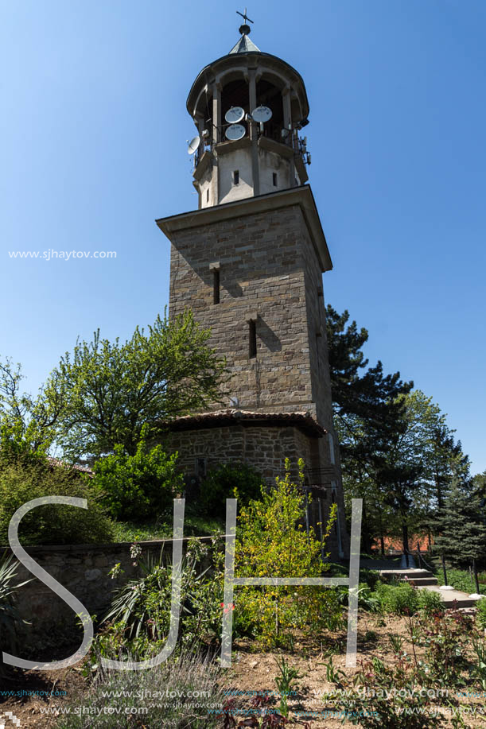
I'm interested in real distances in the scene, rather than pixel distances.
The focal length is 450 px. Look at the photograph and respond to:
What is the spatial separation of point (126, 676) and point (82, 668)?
2.50ft

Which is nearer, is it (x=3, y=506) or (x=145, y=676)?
(x=145, y=676)

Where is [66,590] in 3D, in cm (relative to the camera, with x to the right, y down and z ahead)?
(-223, 285, 564)

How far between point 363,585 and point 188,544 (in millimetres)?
3841

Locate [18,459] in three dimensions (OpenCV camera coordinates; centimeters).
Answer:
(-383, 162, 764)

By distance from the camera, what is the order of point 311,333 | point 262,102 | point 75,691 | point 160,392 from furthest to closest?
point 262,102 → point 311,333 → point 160,392 → point 75,691

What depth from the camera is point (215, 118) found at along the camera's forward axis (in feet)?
56.3

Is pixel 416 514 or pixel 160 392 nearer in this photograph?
pixel 160 392

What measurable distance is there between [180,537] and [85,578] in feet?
5.37

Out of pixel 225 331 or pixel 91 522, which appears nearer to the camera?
pixel 91 522

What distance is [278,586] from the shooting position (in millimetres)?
5609

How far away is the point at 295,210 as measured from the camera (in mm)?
15453

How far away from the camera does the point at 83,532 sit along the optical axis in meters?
6.33

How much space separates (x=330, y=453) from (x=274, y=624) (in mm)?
9895

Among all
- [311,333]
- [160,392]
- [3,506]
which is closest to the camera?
[3,506]

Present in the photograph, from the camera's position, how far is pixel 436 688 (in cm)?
419

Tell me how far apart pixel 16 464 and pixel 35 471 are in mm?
533

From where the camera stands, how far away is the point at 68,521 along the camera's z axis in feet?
20.5

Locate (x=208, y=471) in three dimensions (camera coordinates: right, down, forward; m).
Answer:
(-0.88, 2.68, 11.27)

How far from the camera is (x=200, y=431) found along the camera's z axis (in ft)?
39.5

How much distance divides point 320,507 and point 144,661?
27.9 ft

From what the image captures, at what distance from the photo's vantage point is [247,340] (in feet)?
47.9

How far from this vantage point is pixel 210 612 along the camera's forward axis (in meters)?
5.24
